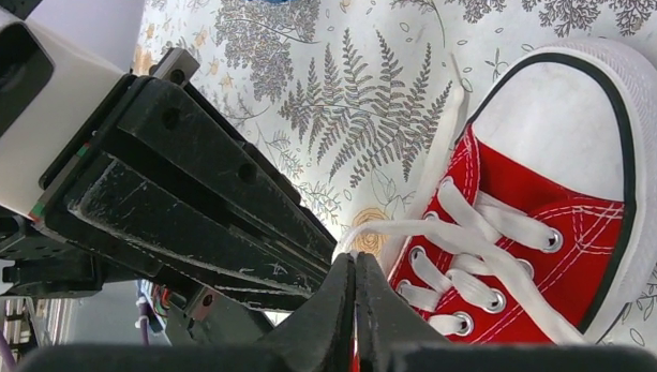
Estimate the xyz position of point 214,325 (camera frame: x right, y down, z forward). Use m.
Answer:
(-0.105, 0.129, 0.431)

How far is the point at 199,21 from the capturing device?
18.75 inches

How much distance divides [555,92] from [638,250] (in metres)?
0.062

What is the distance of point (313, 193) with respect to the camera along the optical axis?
0.333 metres

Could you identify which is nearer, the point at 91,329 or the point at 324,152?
the point at 324,152

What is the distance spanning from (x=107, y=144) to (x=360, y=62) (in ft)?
0.607

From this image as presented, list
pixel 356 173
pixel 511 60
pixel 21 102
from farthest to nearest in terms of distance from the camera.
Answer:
pixel 356 173, pixel 511 60, pixel 21 102

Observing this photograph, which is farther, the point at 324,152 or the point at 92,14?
the point at 92,14

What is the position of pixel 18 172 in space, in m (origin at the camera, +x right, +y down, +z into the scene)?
(-0.098, -0.004, 0.154)

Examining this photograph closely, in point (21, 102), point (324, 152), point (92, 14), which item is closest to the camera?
point (21, 102)

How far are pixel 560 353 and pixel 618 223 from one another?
14.5 centimetres

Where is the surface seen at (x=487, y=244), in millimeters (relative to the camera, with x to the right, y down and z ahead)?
(61, 23, 174)

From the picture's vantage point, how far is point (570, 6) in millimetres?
203

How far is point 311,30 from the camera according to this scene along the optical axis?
1.119 ft

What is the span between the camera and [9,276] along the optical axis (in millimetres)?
382

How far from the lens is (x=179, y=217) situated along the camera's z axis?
161 millimetres

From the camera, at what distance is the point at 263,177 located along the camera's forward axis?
0.174m

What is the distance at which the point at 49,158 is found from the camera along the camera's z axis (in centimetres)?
15.8

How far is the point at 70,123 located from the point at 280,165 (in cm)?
21.2

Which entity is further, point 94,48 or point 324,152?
point 94,48

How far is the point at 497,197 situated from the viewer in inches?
7.04

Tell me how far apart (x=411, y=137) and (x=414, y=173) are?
2.1 centimetres

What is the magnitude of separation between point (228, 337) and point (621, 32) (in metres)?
0.365
